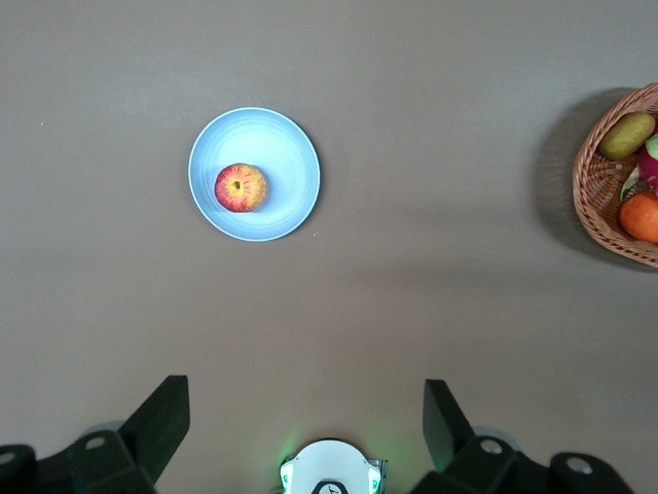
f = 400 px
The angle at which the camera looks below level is 76°.
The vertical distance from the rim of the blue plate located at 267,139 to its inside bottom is 21 mm.
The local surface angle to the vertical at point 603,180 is 85°.
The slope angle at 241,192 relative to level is 7°.
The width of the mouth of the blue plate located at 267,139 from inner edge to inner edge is 186 mm.
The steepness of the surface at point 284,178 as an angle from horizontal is 3°.
